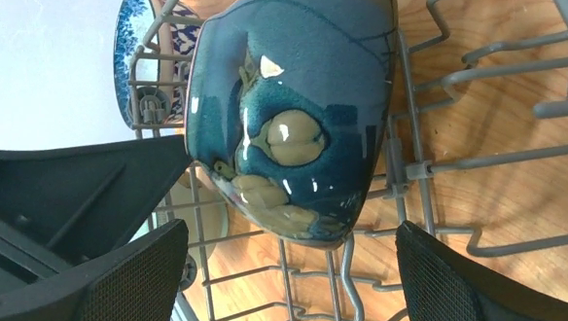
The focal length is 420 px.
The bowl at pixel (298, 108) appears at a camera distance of 5.2 inches.
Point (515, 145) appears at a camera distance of 6.3 inches.
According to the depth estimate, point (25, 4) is 17.7 inches from the camera.
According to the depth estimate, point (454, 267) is 3.7 inches from the camera.
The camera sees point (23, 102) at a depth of 19.0 inches.
